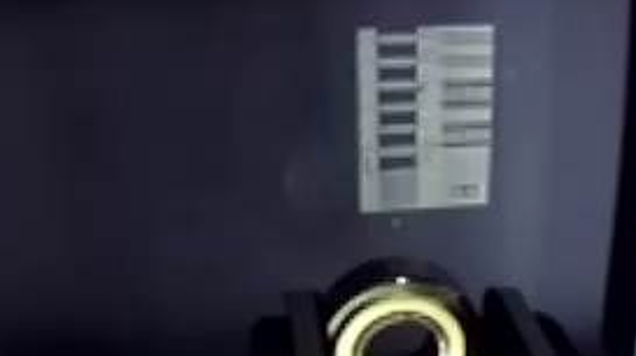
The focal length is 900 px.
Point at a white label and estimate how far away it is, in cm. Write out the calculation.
Location: (429, 119)
Edges: (360, 119), (493, 117)
Size in pixels = √((493 − 360)² + (119 − 117)²) = 133 px
True size ≈ 3.6 cm
Distance = focal length × true size / size in pixels = 900 × 3.6 / 133 = 24.4 cm
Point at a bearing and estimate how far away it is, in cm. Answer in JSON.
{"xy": [401, 352], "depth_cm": 18.4}
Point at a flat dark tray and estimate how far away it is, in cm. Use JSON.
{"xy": [129, 187], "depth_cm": 23.4}
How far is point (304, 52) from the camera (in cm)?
22.1
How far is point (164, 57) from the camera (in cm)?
22.1
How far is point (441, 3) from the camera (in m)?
0.217
